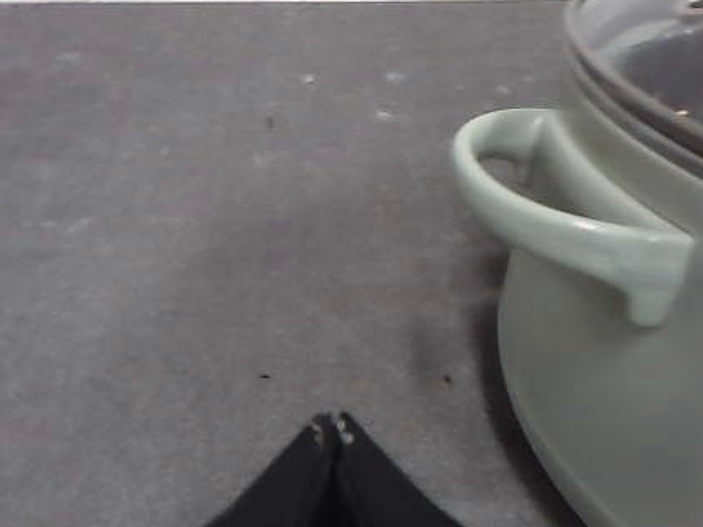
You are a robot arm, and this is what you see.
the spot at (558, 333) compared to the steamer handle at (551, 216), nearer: steamer handle at (551, 216)
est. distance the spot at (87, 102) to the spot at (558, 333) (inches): 16
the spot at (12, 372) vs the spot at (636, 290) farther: spot at (12, 372)
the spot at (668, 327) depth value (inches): 7
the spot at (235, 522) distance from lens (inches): 4
